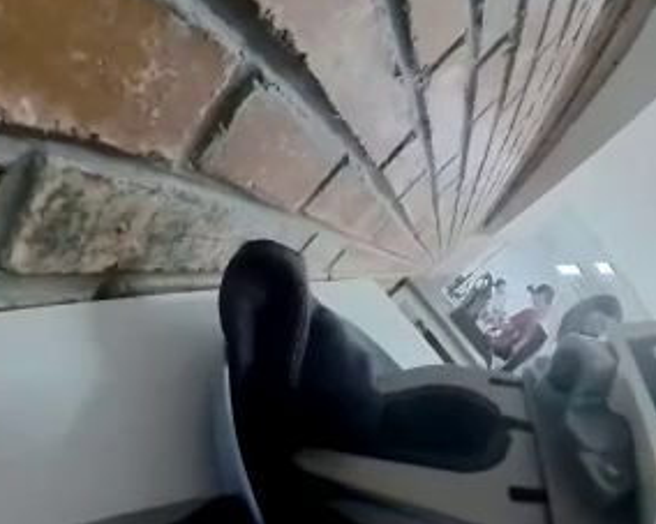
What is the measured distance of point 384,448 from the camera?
0.126 metres

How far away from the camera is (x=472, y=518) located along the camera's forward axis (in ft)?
0.298

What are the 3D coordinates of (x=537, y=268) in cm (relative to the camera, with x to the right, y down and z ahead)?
(209.3, 0.6, 336.9)

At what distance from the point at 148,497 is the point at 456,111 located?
0.370 metres

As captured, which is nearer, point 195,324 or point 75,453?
point 75,453

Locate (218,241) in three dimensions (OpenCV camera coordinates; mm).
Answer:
(-63, -13, 196)

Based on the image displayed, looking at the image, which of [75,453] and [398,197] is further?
[398,197]

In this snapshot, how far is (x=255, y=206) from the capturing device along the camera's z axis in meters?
0.200

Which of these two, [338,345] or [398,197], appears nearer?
[338,345]

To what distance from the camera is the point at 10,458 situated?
70 mm

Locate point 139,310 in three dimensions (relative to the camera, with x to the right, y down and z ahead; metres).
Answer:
(-0.098, 0.023, 0.164)

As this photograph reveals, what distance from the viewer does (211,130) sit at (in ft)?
0.431

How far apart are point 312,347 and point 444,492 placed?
0.238ft

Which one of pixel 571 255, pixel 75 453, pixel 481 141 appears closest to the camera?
pixel 75 453

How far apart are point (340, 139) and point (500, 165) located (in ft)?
2.452

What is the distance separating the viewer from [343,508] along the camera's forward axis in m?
0.082

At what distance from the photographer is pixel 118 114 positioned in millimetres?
95

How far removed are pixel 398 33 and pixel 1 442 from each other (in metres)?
0.242

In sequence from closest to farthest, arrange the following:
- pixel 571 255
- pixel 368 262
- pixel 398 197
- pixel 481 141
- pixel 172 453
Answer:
pixel 172 453 < pixel 398 197 < pixel 481 141 < pixel 368 262 < pixel 571 255

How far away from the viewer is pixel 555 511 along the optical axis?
8.8cm

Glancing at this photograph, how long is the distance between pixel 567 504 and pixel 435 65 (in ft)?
0.803

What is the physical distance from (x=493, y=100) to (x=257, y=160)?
32.7 centimetres

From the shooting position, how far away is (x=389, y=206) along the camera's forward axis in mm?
414
